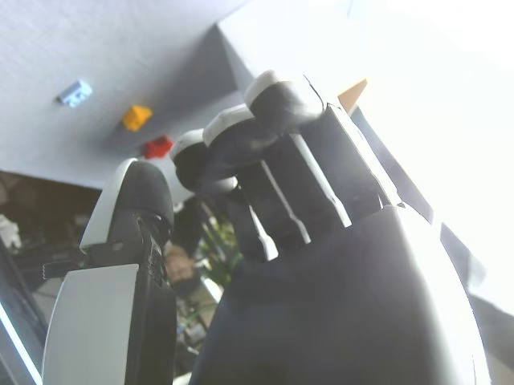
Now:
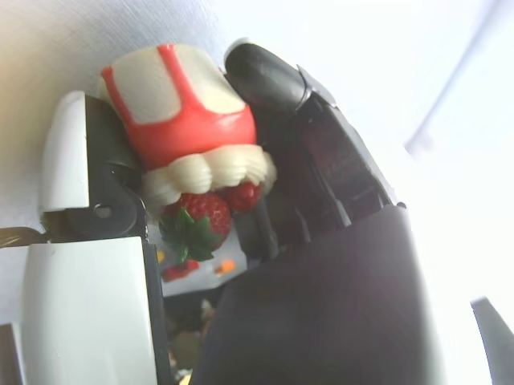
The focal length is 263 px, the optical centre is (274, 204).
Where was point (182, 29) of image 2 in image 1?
out of view
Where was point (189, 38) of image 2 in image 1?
out of view
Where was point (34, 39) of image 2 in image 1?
out of view
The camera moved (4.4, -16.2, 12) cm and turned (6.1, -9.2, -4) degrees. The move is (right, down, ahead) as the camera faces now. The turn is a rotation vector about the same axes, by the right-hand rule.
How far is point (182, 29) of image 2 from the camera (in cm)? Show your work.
Match in image 1: out of view, so can't triangulate
Depth by eye ≈ 11.7 cm
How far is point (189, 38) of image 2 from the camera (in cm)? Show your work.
Match in image 1: out of view, so can't triangulate
Depth by eye ≈ 12.1 cm
